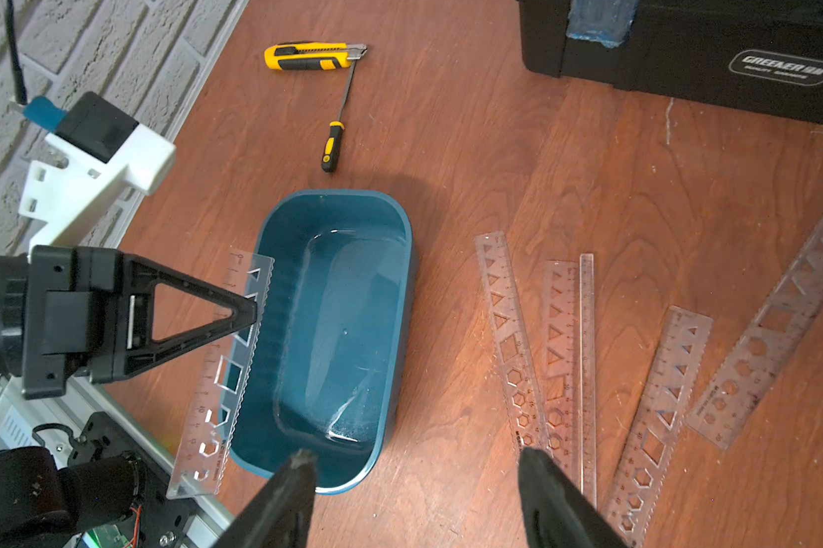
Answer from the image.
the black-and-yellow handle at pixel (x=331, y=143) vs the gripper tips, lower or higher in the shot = Higher.
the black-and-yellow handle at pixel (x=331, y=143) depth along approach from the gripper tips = 0.36 metres.
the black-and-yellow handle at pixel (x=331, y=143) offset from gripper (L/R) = Left: 0.11 metres.
